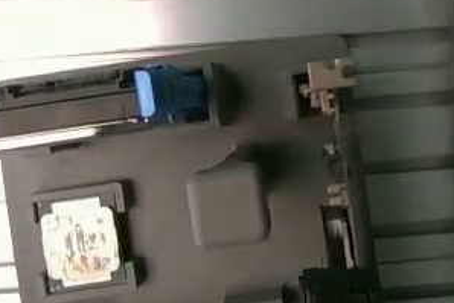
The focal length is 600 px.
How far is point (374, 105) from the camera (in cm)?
37.2
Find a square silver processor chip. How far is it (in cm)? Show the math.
Position in the image: (79, 238)
Opposite edges: (75, 200), (86, 285)
Apparent span = √((86 - 75)² + (285 - 200)²) = 86 px
True span ≈ 5.0 cm
Depth = focal length · true span / apparent span = 600 · 5.0 / 86 = 34.9 cm
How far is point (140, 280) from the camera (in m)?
0.359
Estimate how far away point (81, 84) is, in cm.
21.6
